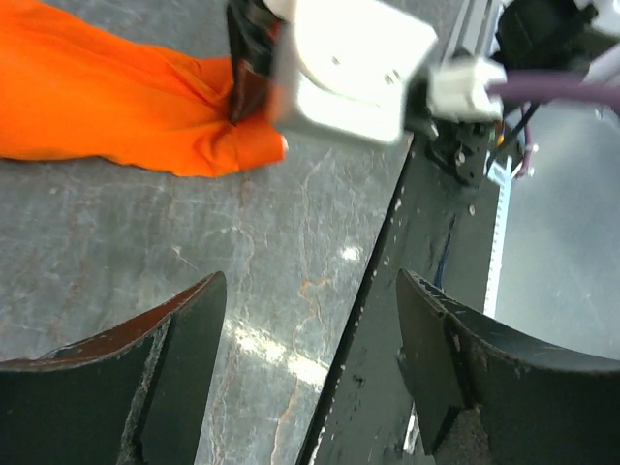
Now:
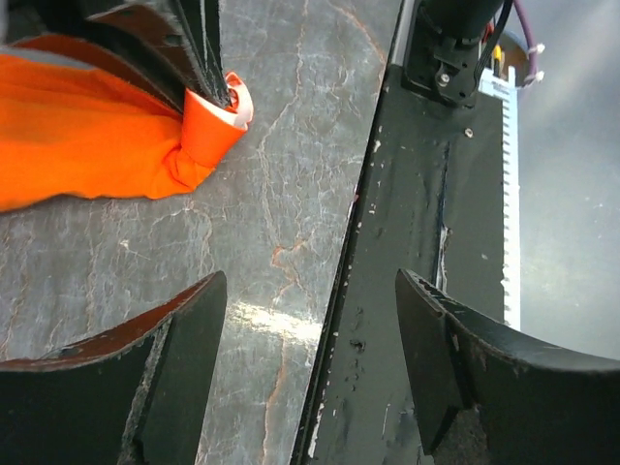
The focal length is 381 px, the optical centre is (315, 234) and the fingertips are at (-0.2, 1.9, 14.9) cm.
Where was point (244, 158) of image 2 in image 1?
[289, 191]
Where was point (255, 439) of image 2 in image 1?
[265, 451]
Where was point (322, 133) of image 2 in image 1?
[355, 182]
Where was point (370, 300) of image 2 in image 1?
[374, 342]
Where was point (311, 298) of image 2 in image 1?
[327, 332]
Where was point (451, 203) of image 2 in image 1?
[449, 269]
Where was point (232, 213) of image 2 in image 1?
[272, 241]
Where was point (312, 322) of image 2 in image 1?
[325, 353]
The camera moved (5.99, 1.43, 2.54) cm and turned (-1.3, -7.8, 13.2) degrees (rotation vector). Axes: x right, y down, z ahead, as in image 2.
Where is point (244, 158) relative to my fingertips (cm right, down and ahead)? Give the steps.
In image 1: (289, 191)
Lens distortion: small
Corrected for the turn = (289, 191) rotated by (1.3, 7.8, -13.2) degrees = (330, 183)
Disparity in x = 330 - 244 = 86 px
Pixels from centre = 330 - 315 = 15 px
Depth = (focal length × move right - pixels from centre × move ahead) / disparity = (381 × 5.99 - 15 × 2.54) / 86 = (2282.19 - 38.1) / 86 = 2244.09 / 86 = 26.1 cm
Right of the camera = (x - centre x) × depth / focal length = (244 - 315) × 26.1 / 381 = -4.9 cm
Down from the camera = (y - centre y) × depth / focal length = (158 - 234) × 26.1 / 381 = -5.2 cm
Offset = (right, down, depth) - fingertips = (-4.9, -5.2, 26.1) - (-0.2, 1.9, 14.9) = (-4.7, -7.1, 11.2) cm
Between the fingers? no
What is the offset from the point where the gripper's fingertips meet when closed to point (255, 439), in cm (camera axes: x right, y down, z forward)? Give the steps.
In image 1: (265, 451)
Lens distortion: small
Corrected for the turn = (265, 451) rotated by (1.3, 7.8, -13.2) degrees = (366, 439)
Disparity in x = 366 - 255 = 111 px
Pixels from centre = 366 - 315 = 51 px
Depth = (focal length × move right - pixels from centre × move ahead) / disparity = (381 × 5.99 - 51 × 2.54) / 111 = (2282.19 - 129.54) / 111 = 2152.65 / 111 = 19.4 cm
Right of the camera ≈ -3.1 cm
Down from the camera ≈ 10.6 cm
Offset = (right, down, depth) - fingertips = (-3.1, 10.6, 19.4) - (-0.2, 1.9, 14.9) = (-2.9, 8.7, 4.5) cm
Between the fingers? no
